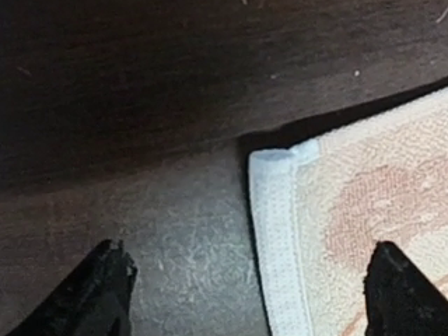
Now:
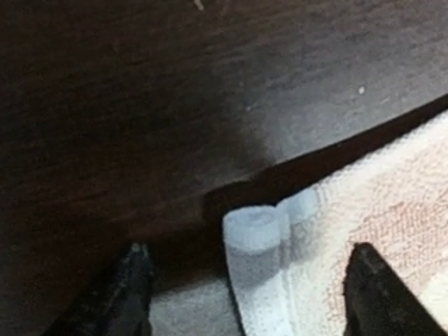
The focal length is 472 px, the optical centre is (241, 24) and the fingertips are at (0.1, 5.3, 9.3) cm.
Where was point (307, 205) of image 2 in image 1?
[311, 151]
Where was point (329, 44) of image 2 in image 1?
[334, 36]
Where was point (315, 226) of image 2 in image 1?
[317, 170]
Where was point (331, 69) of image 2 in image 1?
[334, 54]
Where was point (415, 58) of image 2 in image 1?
[400, 53]
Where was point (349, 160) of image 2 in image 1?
[344, 122]
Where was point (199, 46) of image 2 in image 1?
[241, 29]
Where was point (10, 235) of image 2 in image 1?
[90, 156]
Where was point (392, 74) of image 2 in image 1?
[381, 64]
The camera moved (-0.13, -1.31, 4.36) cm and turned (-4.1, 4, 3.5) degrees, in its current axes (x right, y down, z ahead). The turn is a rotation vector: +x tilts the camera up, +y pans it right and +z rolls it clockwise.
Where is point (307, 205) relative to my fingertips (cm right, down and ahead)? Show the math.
In image 1: (311, 151)
Lens distortion: significant, but it mostly cancels in the depth
Without the rotation = (311, 151) rotated by (4.1, -4, -3.5) degrees = (283, 111)
Parallax in y = 111 − 205 = -94 px
Pixels from centre = 111 − 24 = 87 px
Depth = (focal length × move down − pixels from centre × move ahead) ÷ parallax = (472 × (-1.31) − 87 × 4.36) ÷ (-94) = (-618.32 − 379.32) ÷ (-94) = -997.64 ÷ (-94) = 10.6 cm
Right of the camera ≈ 1.6 cm
Down from the camera ≈ 4.3 cm
From the fingertips = (right, down, depth) − fingertips = (1.6, 4.3, 10.6) − (0.1, 5.3, 9.3) = (1.5, -1.0, 1.3) cm
Between the fingers? no
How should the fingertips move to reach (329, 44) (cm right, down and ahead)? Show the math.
In image 1: (334, 36)
Lens distortion: small
Without the rotation = (334, 36) rotated by (4.1, -4, -3.5) degrees = (300, -2)
Parallax in y = -2 − 44 = -46 px
Pixels from centre = -2 − 24 = -26 px
Depth = (focal length × move down − pixels from centre × move ahead) ÷ parallax = (472 × (-1.31) − (-26) × 4.36) ÷ (-46) = (-618.32 − (-113.36)) ÷ (-46) = -504.96 ÷ (-46) = 11.0 cm
Right of the camera = (x − centre x) × depth ÷ focal length = (329 − 241) × 11.0 ÷ 472 = 2.1 cm
Down from the camera = (y − centre y) × depth ÷ focal length = (44 − 24) × 11.0 ÷ 472 = 0.5 cm
From the fingertips = (right, down, depth) − fingertips = (2.1, 0.5, 11.0) − (0.1, 5.3, 9.3) = (2.0, -4.8, 1.7) cm
Between the fingers? no
